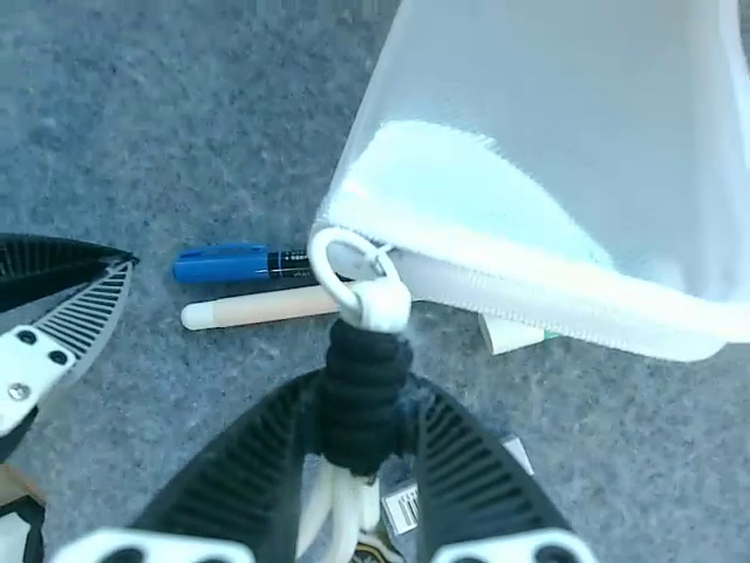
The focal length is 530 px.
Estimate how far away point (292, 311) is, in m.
0.22
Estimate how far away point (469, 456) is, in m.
0.10
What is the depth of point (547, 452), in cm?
22.4
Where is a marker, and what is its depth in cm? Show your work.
Pixel: (234, 262)
Edge pixels: (241, 243), (242, 281)
Size in pixels = sqrt((242 - 241)^2 + (281 - 243)^2) = 38 px
Real size ≈ 1.6 cm
Depth = focal length * real size / size in pixels = 530 * 1.6 / 38 = 22.3 cm
